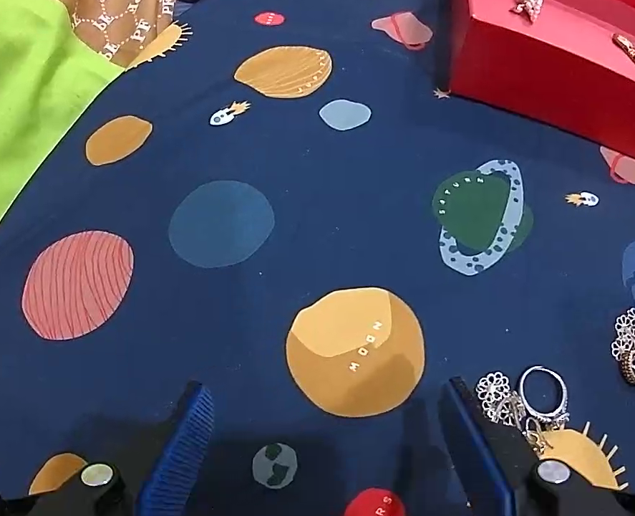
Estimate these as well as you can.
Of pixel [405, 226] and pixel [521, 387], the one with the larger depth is pixel [405, 226].
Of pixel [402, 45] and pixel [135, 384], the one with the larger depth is pixel [402, 45].
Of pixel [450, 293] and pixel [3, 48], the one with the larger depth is pixel [3, 48].
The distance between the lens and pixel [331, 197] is 17.8 cm.
